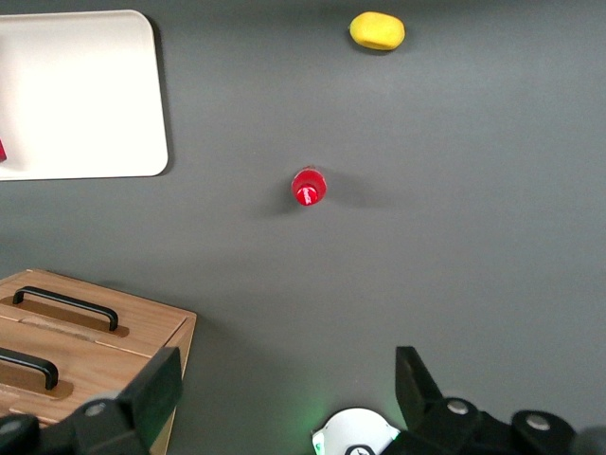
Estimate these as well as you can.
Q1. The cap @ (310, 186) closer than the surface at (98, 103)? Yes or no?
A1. Yes.

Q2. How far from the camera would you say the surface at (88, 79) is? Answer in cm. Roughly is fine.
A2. 62 centimetres.

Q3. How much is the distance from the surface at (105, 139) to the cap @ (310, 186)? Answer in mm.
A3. 410 millimetres.

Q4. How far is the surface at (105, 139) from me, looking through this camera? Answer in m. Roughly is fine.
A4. 0.64 metres.

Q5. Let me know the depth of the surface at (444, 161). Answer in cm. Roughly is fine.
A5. 63 centimetres.

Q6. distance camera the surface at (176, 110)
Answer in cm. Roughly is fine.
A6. 62 centimetres.

